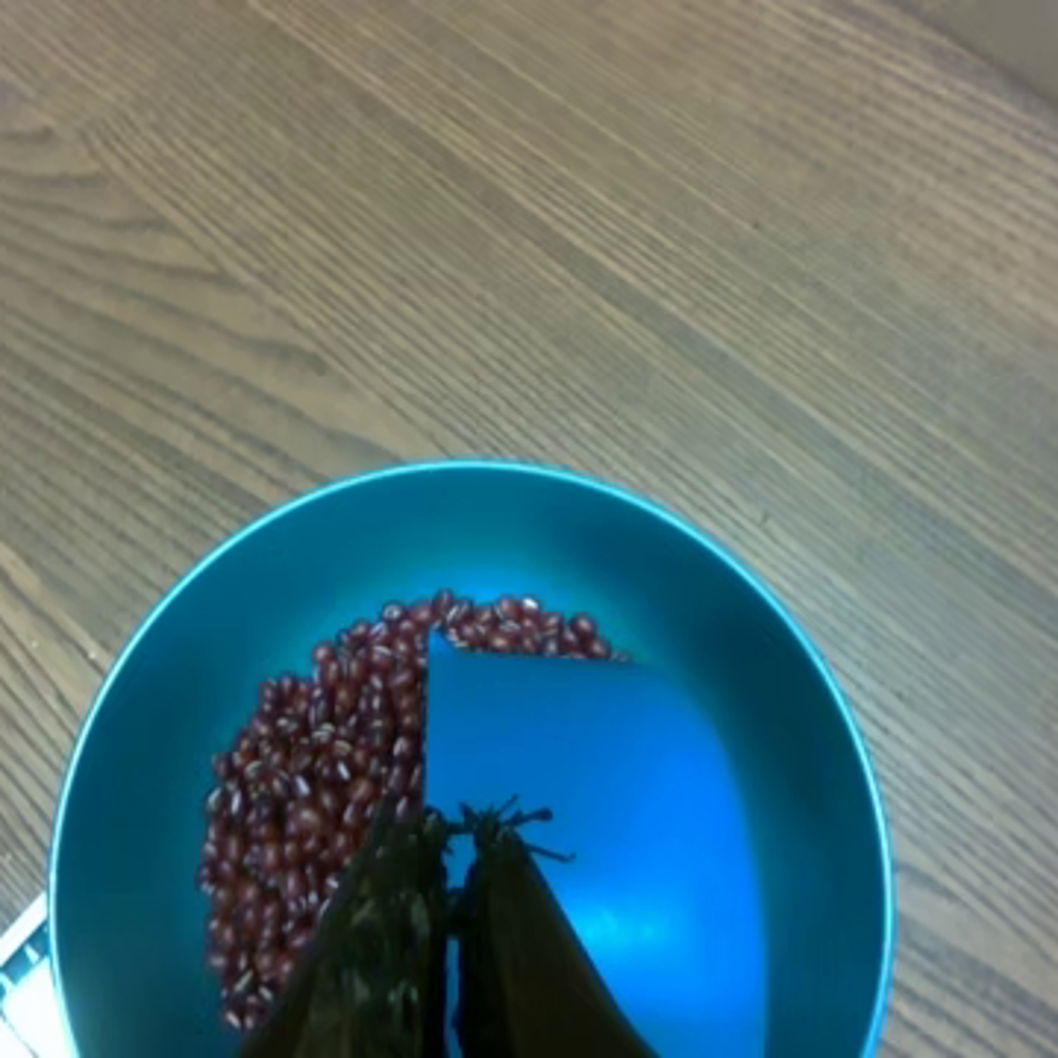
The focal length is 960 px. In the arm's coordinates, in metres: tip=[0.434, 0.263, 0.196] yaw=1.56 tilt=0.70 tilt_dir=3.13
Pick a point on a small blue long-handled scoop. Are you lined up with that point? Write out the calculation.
Small blue long-handled scoop: at (577, 736)
Where the gripper would land, going straight down: (469, 817)
Gap right in the picture ≈ 0.015 m
Gap up in the picture ≈ 0.015 m
Picture right, in the arm's axes = (cos(yaw), sin(yaw)) = (cos(1.56), sin(1.56)) = (0.011, 1.000)
Picture up, in the arm's axes = (-sin(yaw), cos(yaw)) = (-1.000, 0.011)
Move = gap right × picture right + gap up × picture up = 0.015 × (0.011, 1.000) + 0.015 × (-1.000, 0.011) = (-0.015, 0.015) m
Target = tip + move = (0.434, 0.263) + (-0.015, 0.015) = (0.419, 0.278) m
Distance to move = √((-0.015)² + 0.015²) = 0.021 m
Lined up (within 0.02 m)? 0.021 ≥ 0.02, so no
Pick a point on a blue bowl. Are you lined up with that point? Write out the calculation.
Blue bowl: at (492, 530)
Where the gripper would land, going straight down: (469, 817)
Gap right in the picture ≈ 0.004 m
Gap up in the picture ≈ 0.070 m
Picture right, in the arm's axes = (cos(yaw), sin(yaw)) = (cos(1.56), sin(1.56)) = (0.011, 1.000)
Picture up, in the arm's axes = (-sin(yaw), cos(yaw)) = (-1.000, 0.011)
Move = gap right × picture right + gap up × picture up = 0.004 × (0.011, 1.000) + 0.070 × (-1.000, 0.011) = (-0.070, 0.005) m
Target = tip + move = (0.434, 0.263) + (-0.070, 0.005) = (0.364, 0.268) m
Distance to move = √((-0.070)² + 0.005²) = 0.070 m
Lined up (within 0.02 m)? 0.070 ≥ 0.02, so no
